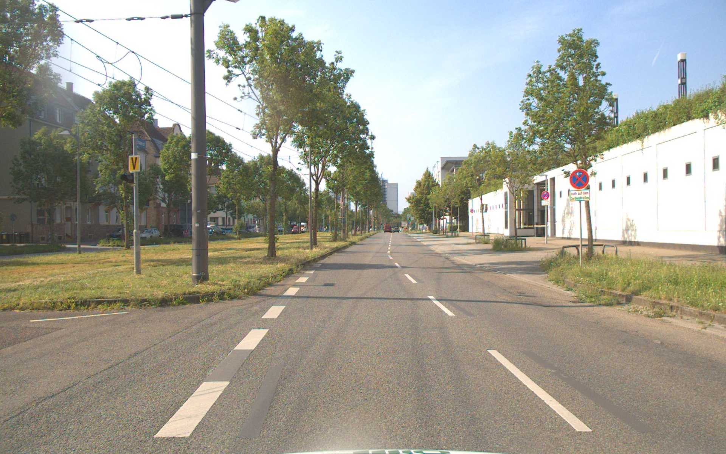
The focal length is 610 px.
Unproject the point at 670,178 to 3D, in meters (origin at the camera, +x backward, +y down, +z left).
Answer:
(-30.13, -2.09, -14.87)

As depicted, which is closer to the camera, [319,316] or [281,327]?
[281,327]

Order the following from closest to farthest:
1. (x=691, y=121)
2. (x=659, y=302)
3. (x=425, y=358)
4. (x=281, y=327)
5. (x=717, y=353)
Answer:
(x=425, y=358) → (x=717, y=353) → (x=281, y=327) → (x=659, y=302) → (x=691, y=121)

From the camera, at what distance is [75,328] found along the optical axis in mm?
9071

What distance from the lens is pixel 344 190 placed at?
50.9m

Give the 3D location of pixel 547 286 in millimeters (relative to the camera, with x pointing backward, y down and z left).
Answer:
(-16623, 1652, -4868)

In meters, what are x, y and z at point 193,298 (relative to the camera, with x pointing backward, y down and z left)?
(-11.64, 1.36, 3.35)

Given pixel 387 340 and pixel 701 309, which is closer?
pixel 387 340

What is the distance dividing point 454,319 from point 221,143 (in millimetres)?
42247

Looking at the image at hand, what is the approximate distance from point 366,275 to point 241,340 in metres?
11.8

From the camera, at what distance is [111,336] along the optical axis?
8.55 meters

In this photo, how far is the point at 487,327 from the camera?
31.9ft

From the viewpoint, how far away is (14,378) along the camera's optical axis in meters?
6.32

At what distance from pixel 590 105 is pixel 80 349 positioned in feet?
60.6

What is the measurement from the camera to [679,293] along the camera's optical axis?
1159cm

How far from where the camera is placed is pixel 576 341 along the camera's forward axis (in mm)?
8566

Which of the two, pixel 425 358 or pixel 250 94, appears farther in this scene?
pixel 250 94

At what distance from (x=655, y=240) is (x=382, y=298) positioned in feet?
76.9

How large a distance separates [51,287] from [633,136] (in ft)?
103

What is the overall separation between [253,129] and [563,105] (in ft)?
35.3

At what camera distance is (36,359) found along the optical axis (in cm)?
716

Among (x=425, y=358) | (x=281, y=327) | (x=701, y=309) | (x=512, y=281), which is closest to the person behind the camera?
(x=425, y=358)

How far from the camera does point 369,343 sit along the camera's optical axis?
825 centimetres
